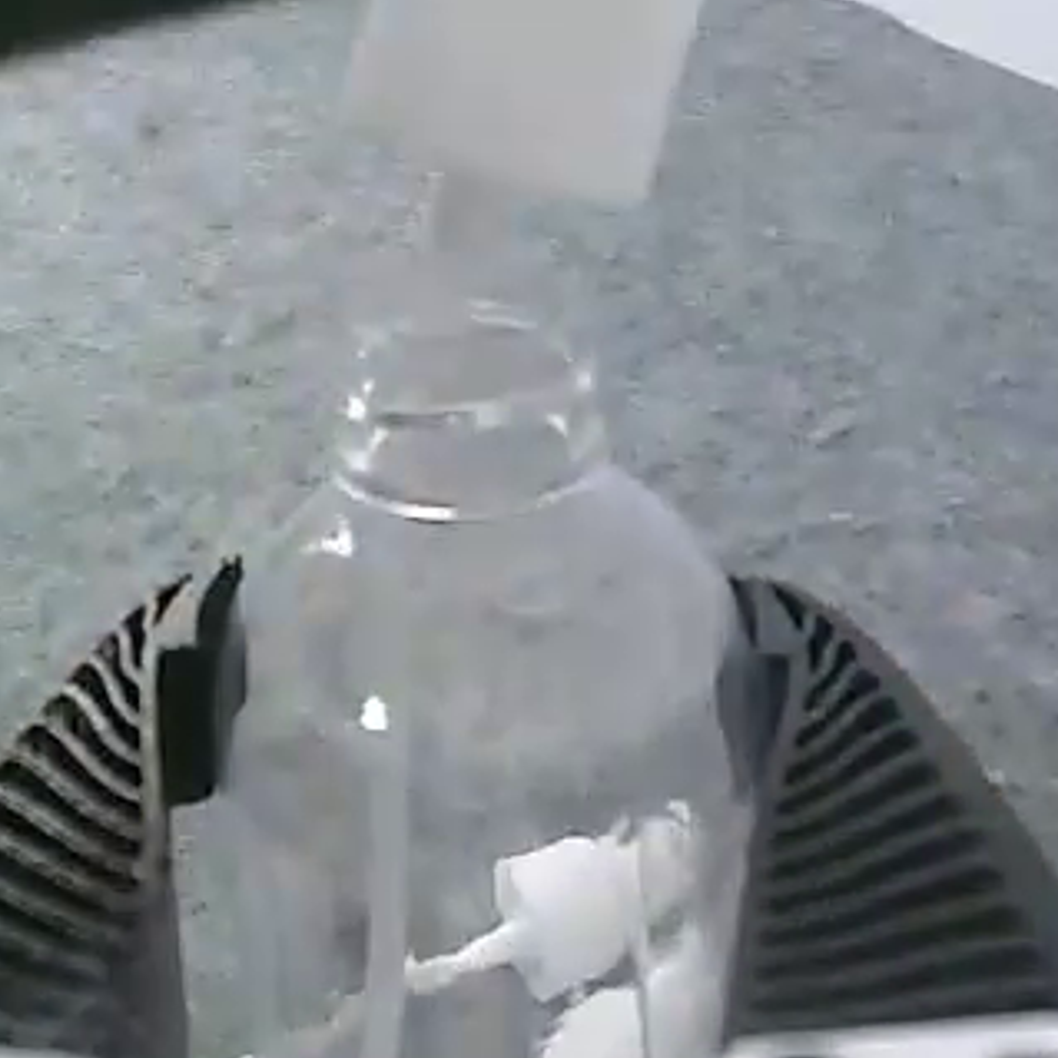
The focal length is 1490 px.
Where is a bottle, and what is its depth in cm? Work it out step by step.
Location: (492, 771)
Edges: (243, 638), (741, 638)
Apparent span = 741 - 243 = 498 px
True span ≈ 3.9 cm
Distance from the camera = focal length * true span / apparent span = 1490 * 3.9 / 498 = 11.7 cm
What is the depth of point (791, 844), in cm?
9.4
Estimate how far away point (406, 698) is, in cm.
11.5
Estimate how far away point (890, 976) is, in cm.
8.3
